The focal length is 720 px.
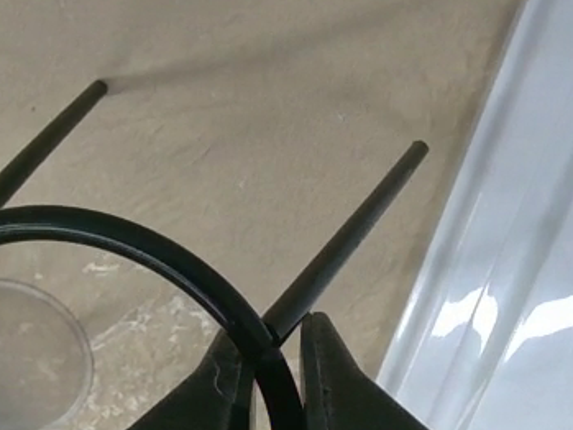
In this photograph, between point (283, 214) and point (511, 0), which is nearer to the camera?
point (511, 0)

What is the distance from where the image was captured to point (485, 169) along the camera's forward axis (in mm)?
225

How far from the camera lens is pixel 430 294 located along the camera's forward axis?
0.237 meters

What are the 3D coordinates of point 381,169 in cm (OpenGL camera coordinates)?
(3.2, 1.5, -23.9)

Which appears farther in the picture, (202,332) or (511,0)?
(202,332)

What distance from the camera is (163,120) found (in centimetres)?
24.0

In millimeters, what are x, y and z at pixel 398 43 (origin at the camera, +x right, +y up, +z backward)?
(35, 54, -229)

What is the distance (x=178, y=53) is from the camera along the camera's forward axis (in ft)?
0.767

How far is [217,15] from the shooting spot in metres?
0.230

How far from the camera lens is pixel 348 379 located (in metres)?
0.102

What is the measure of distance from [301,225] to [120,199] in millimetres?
63

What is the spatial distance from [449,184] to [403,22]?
55 millimetres

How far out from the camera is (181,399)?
3.72 inches

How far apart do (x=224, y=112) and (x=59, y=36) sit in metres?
0.059

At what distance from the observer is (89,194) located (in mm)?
248

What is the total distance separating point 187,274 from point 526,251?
5.82 inches

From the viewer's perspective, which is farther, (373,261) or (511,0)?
(373,261)

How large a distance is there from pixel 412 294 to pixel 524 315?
3.7 cm

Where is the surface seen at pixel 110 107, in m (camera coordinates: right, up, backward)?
(-0.059, 0.036, -0.240)

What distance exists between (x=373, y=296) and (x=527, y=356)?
0.056 meters

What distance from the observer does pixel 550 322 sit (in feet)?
0.766
